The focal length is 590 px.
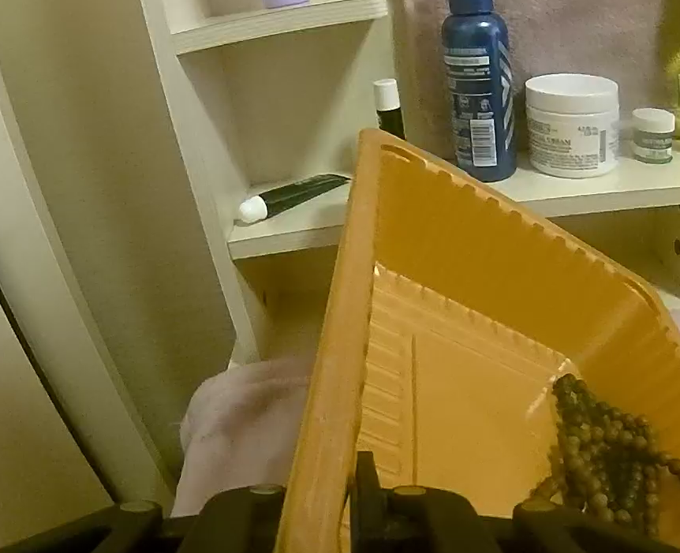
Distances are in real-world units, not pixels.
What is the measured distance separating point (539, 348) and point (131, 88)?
33.1 cm

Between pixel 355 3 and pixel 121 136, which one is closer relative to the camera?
pixel 355 3

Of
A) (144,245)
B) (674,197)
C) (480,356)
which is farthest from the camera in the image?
(144,245)

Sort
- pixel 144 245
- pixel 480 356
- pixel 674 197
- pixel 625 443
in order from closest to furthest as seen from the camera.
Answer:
1. pixel 625 443
2. pixel 480 356
3. pixel 674 197
4. pixel 144 245

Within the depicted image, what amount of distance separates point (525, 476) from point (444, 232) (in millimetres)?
130

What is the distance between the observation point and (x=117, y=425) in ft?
1.702

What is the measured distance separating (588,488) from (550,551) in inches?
7.87

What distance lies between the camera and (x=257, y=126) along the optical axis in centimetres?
41.4

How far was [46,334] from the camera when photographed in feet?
1.488

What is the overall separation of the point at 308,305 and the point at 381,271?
0.155 m

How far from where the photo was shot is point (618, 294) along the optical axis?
32.6cm

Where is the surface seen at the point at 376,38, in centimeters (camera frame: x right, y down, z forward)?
(2.5, -16.4, 38.2)

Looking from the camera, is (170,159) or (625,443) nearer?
(625,443)

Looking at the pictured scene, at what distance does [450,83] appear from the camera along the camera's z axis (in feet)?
1.150

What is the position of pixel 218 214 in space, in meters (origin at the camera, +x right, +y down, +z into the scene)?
(-0.073, -0.037, 0.347)

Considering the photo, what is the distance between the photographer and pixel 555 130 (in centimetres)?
35.1

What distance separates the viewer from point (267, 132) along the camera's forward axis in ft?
1.365

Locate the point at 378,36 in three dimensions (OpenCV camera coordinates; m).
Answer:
(0.026, -0.164, 0.381)

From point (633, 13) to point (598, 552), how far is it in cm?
40.2

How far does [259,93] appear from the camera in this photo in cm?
40.2

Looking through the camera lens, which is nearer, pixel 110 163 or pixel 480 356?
pixel 480 356

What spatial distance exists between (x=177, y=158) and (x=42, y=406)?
0.251 m

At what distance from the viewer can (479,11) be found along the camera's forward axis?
1.069 feet
